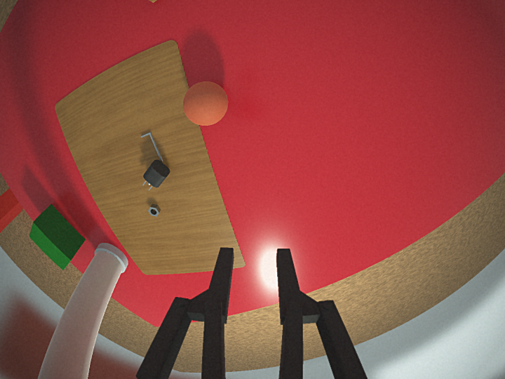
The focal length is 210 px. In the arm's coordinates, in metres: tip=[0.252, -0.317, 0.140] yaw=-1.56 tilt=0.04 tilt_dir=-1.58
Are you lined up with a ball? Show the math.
Ball: at (205, 103)
Where the gripper would land: (250, 140)
Gap right in the image ≈ -0.050 m
Gap up in the image ≈ 0.063 m
Image right, in the arm's axes = (cos(yaw), sin(yaw)) = (cos(-1.56), sin(-1.56)) = (0.011, -1.000)
Image up, in the arm's axes = (-sin(yaw), cos(yaw)) = (1.000, 0.011)
Move = gap right × image right + gap up × image up = -0.050 × (0.011, -1.000) + 0.063 × (1.000, 0.011) = (0.062, 0.051) m
New position = tip + move = (0.252, -0.317) + (0.062, 0.051) = (0.314, -0.266) m
Distance to move = √(0.062² + 0.051²) = 0.080 m
Lined up (within 0.02 m)? 0.080 ≥ 0.02, so no
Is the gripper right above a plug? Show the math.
Plug: at (156, 173)
Where the gripper would land: (250, 140)
Gap right in the image ≈ -0.139 m
Gap up in the image ≈ -0.035 m
Image right, in the arm's axes = (cos(yaw), sin(yaw)) = (cos(-1.56), sin(-1.56)) = (0.011, -1.000)
Image up, in the arm's axes = (-sin(yaw), cos(yaw)) = (1.000, 0.011)
Move = gap right × image right + gap up × image up = -0.139 × (0.011, -1.000) + (-0.035) × (1.000, 0.011) = (-0.037, 0.139) m
New position = tip + move = (0.252, -0.317) + (-0.037, 0.139) = (0.215, -0.178) m
Distance to move = √((-0.037)² + 0.139²) = 0.144 m
Lined up (within 0.02 m)? 0.144 ≥ 0.02, so no
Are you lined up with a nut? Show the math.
Nut: at (152, 211)
Where the gripper would land: (250, 140)
Gap right in the image ≈ -0.178 m
Gap up in the image ≈ -0.123 m
Image right, in the arm's axes = (cos(yaw), sin(yaw)) = (cos(-1.56), sin(-1.56)) = (0.011, -1.000)
Image up, in the arm's axes = (-sin(yaw), cos(yaw)) = (1.000, 0.011)
Move = gap right × image right + gap up × image up = -0.178 × (0.011, -1.000) + (-0.123) × (1.000, 0.011) = (-0.125, 0.177) m
New position = tip + move = (0.252, -0.317) + (-0.125, 0.177) = (0.127, -0.140) m
Distance to move = √((-0.125)² + 0.177²) = 0.217 m
Lined up (within 0.02 m)? 0.217 ≥ 0.02, so no
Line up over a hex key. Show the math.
Hex key: at (153, 142)
Where the gripper would land: (250, 140)
Gap right in the image ≈ -0.147 m
Gap up in the image ≈ 0.004 m
Image right, in the arm's axes = (cos(yaw), sin(yaw)) = (cos(-1.56), sin(-1.56)) = (0.011, -1.000)
Image up, in the arm's axes = (-sin(yaw), cos(yaw)) = (1.000, 0.011)
Move = gap right × image right + gap up × image up = -0.147 × (0.011, -1.000) + 0.004 × (1.000, 0.011) = (0.002, 0.147) m
New position = tip + move = (0.252, -0.317) + (0.002, 0.147) = (0.254, -0.170) m
Distance to move = √(0.002² + 0.147²) = 0.147 m
Lined up before moving (within 0.02 m)? 0.147 ≥ 0.02, so no
